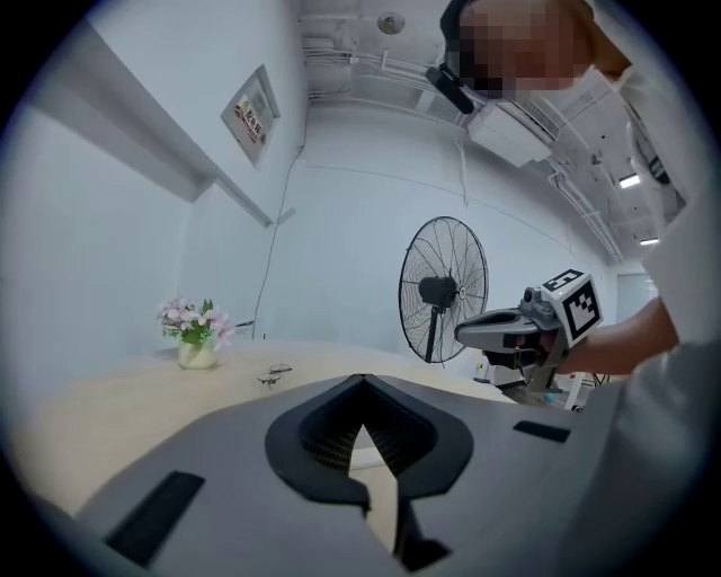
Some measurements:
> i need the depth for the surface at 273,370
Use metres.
~0.421 metres
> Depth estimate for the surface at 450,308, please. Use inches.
~36.4 inches
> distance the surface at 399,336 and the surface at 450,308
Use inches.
~26.9 inches
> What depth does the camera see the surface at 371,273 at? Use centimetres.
~148.3 centimetres
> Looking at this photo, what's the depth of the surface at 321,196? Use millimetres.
~1444 millimetres
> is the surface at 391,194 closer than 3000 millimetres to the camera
Yes
